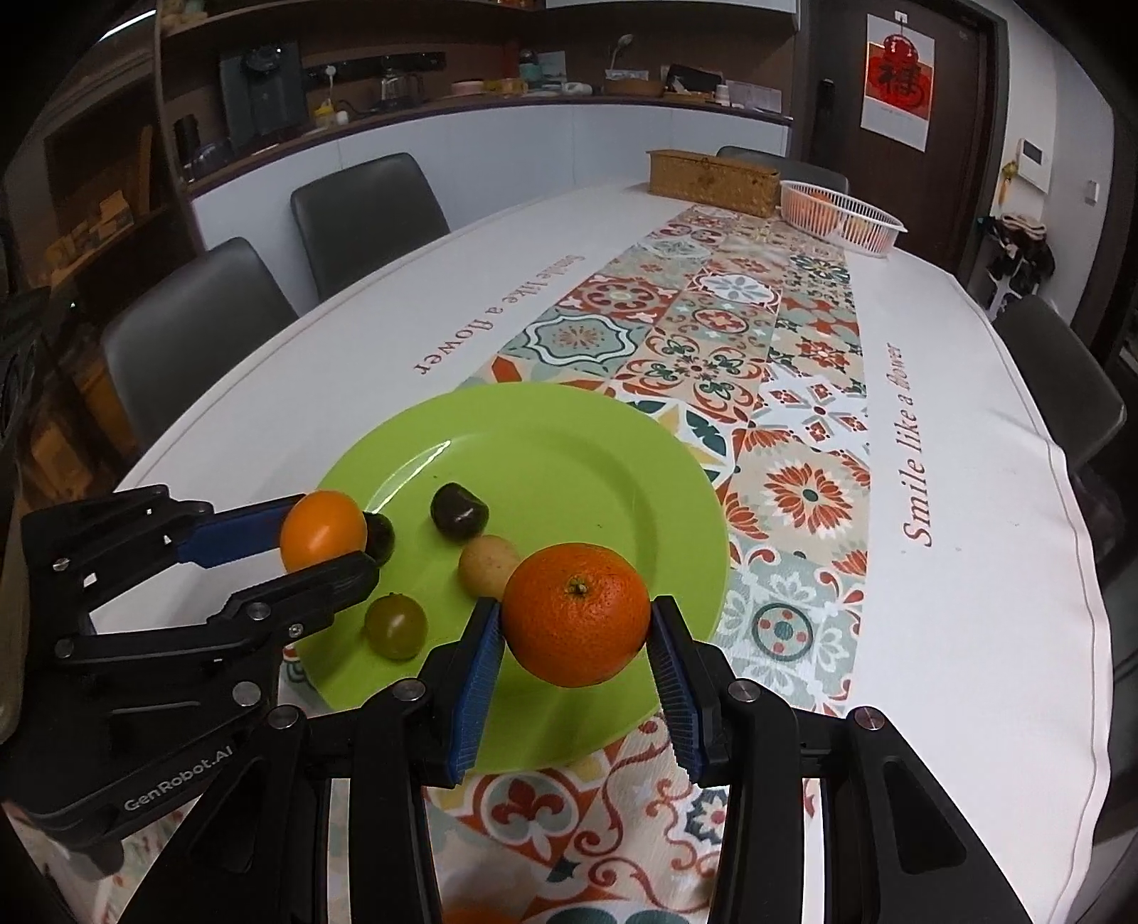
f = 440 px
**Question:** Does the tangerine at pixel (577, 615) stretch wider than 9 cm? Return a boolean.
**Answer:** false

